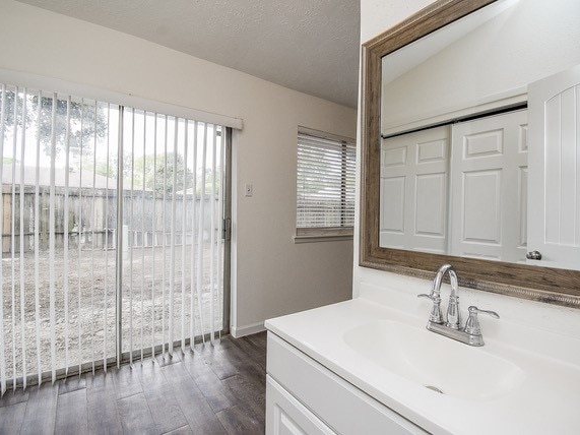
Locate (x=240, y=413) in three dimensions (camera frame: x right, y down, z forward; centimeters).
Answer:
(-28, 110, 156)

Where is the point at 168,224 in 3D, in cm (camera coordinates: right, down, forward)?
(-93, 5, 211)

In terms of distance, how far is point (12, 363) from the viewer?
1632mm

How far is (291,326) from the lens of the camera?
902mm

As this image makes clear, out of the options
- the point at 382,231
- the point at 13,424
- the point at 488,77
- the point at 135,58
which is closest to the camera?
the point at 488,77

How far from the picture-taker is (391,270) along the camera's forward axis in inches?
43.3

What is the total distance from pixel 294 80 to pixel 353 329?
7.61 ft

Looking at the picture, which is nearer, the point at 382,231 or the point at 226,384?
the point at 382,231

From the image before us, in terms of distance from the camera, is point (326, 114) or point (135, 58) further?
point (326, 114)

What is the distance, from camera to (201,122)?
221 centimetres

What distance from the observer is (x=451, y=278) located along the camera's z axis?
34.4 inches

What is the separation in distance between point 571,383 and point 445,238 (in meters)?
0.47

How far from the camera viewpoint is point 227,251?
8.10ft

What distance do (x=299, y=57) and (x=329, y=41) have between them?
0.29 m

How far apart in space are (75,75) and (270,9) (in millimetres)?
1290

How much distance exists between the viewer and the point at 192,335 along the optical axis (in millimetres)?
2228

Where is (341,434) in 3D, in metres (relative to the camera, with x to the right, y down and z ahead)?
(0.13, 0.53, 0.68)

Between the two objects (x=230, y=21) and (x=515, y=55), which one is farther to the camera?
(x=230, y=21)

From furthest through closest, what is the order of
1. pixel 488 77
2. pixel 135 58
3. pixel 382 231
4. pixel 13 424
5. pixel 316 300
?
pixel 316 300, pixel 135 58, pixel 13 424, pixel 382 231, pixel 488 77

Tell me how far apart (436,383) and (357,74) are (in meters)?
2.38

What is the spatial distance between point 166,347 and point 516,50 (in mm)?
2602

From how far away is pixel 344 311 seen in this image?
1.07 meters

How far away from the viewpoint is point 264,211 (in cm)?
260
